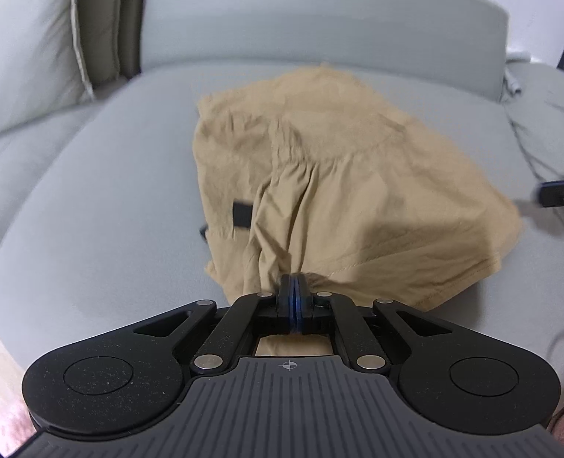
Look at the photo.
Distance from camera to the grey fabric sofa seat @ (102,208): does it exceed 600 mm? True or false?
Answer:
false
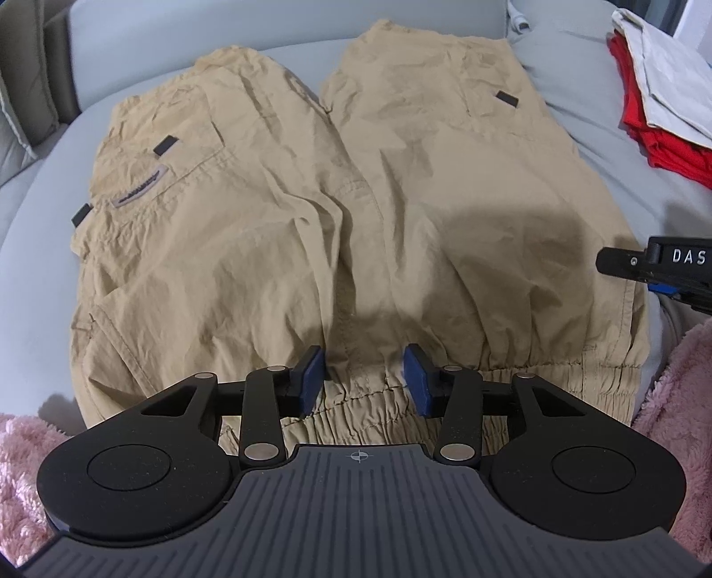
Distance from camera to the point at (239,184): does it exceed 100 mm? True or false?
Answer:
true
